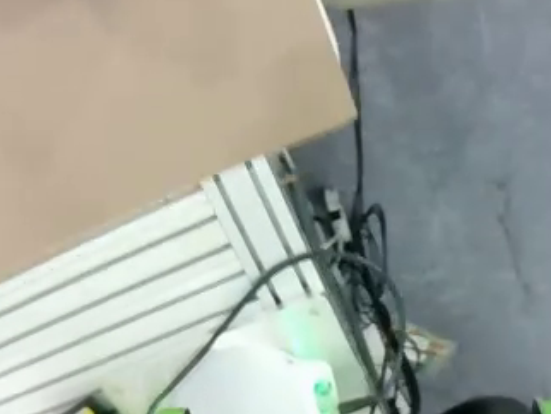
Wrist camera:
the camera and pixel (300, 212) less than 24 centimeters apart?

Nope.

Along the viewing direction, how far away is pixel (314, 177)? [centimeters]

Roughly 133.9 centimeters.

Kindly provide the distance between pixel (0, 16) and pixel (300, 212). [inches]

Around 13.3 inches.

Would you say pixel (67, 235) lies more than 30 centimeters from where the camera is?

Yep.

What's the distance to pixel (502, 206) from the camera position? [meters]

1.400 meters from the camera.

